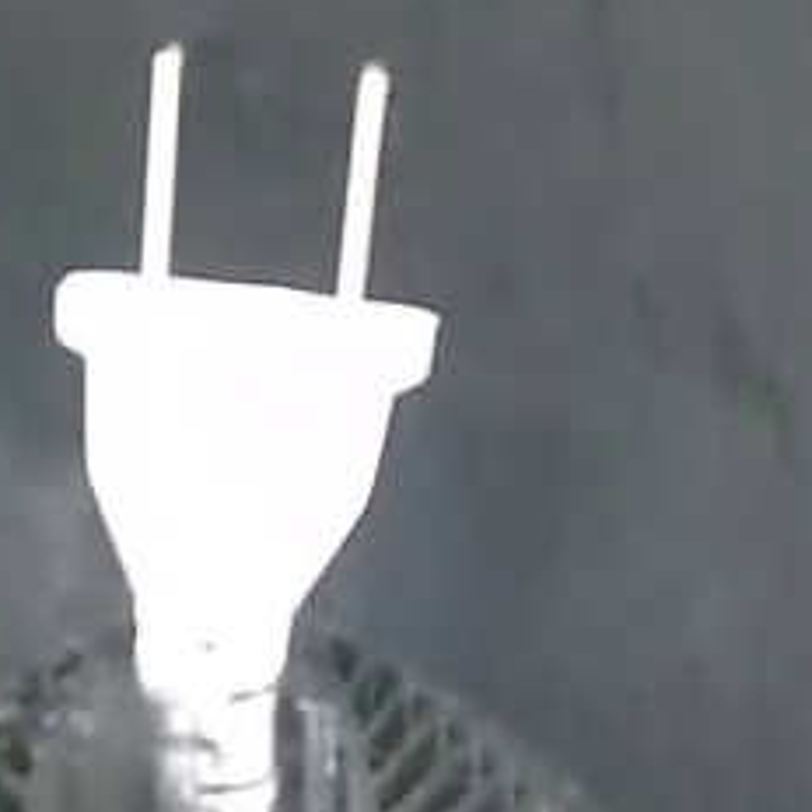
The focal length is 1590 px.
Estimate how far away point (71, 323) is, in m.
0.116
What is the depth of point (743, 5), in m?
0.178
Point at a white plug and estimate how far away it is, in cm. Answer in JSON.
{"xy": [243, 397], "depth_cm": 11.2}
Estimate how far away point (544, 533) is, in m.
0.177
